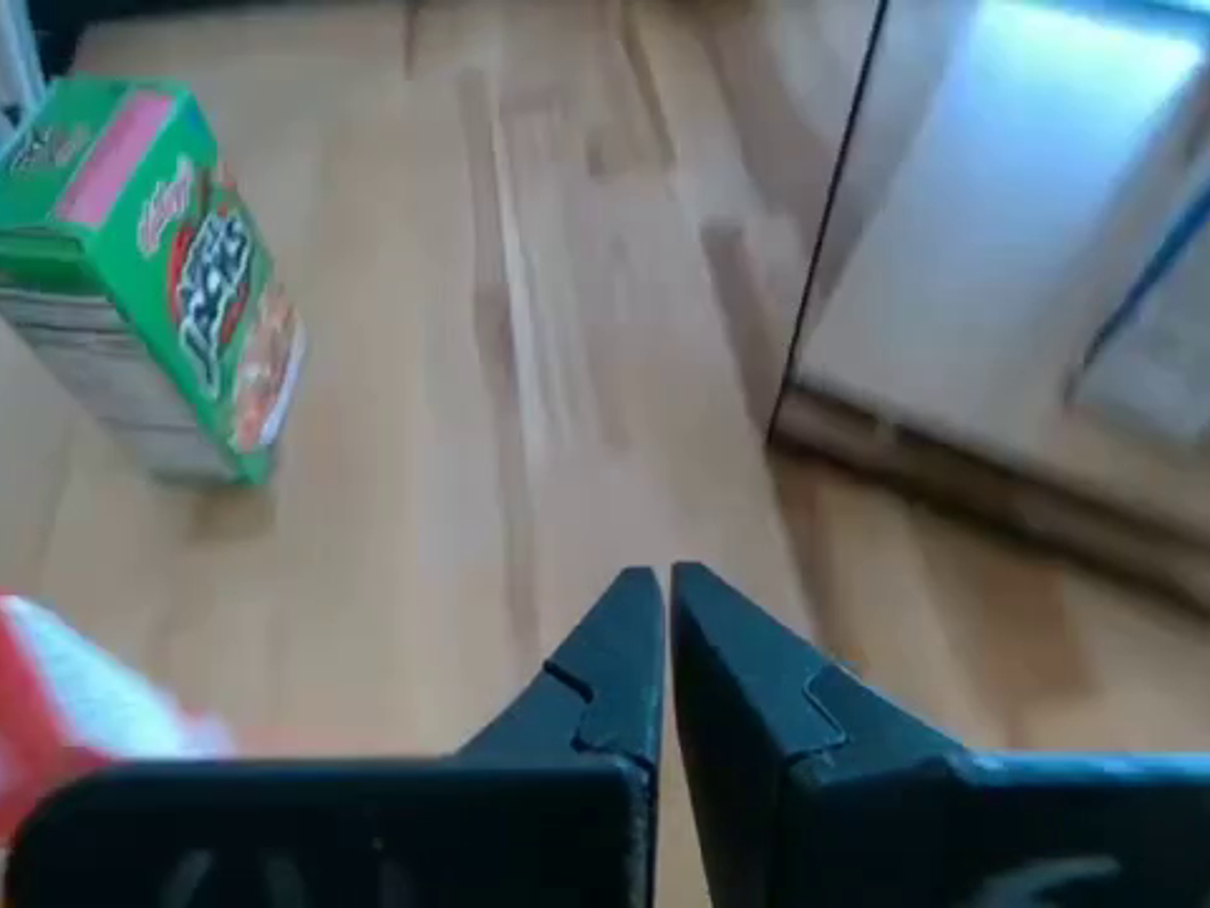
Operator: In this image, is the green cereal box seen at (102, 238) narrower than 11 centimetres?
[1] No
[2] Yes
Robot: [2]
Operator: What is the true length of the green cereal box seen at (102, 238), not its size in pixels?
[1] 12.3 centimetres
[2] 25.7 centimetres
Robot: [1]
